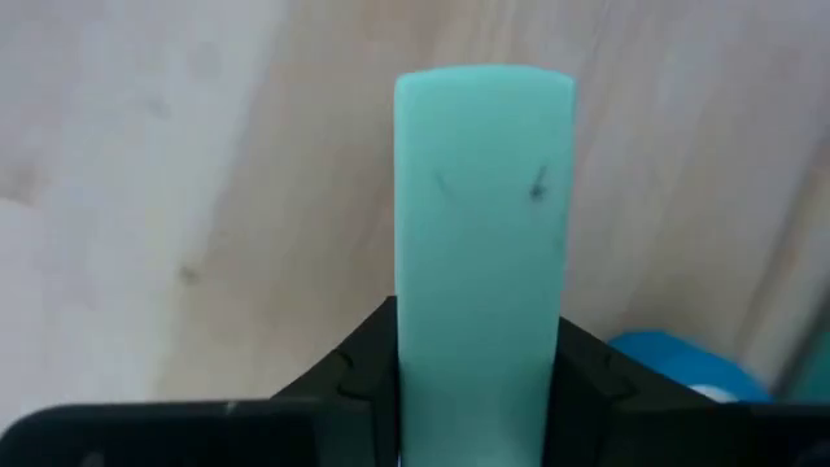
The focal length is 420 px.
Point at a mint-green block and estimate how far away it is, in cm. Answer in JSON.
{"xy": [483, 116], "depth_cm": 6.3}
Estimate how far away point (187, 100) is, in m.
0.119
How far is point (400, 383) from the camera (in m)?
0.075
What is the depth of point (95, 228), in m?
0.120
